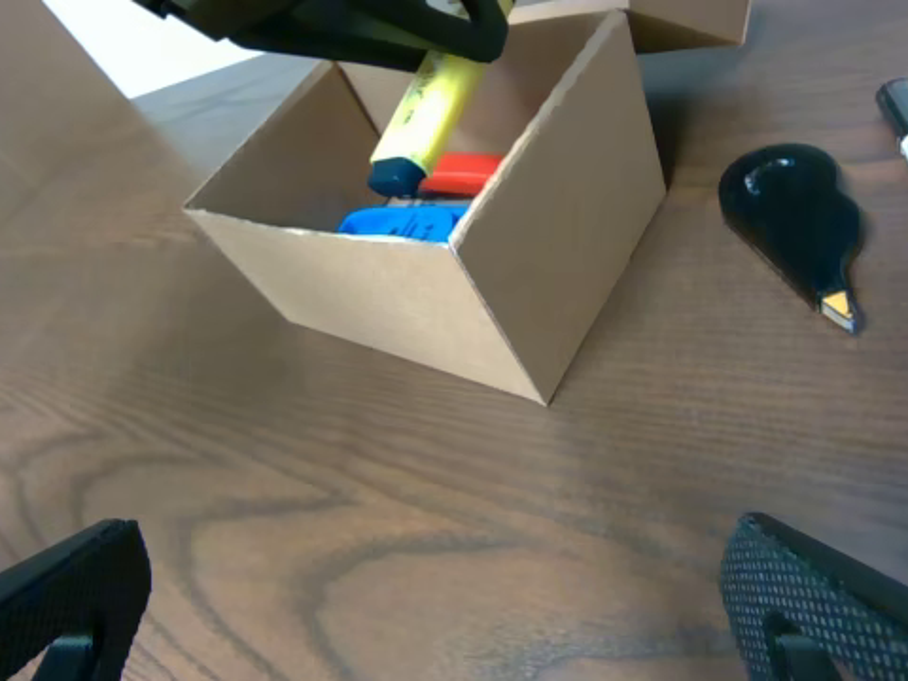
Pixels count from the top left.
how far till the fingertips are even with the black cap at (907, 110)
A) 20.5 centimetres B) 2.6 centimetres C) 5.2 centimetres D) 10.3 centimetres
Answer:
A)
what sideways move puts the gripper in line with the black cap at (907, 110)?
A) 20.3 centimetres to the right B) 20.3 centimetres to the left
Answer:
A)
How much up-down offset separates the black cap at (907, 110) from the TCP's approach line in the tool frame?
A) 5.2 centimetres down B) 5.2 centimetres up
Answer:
B)
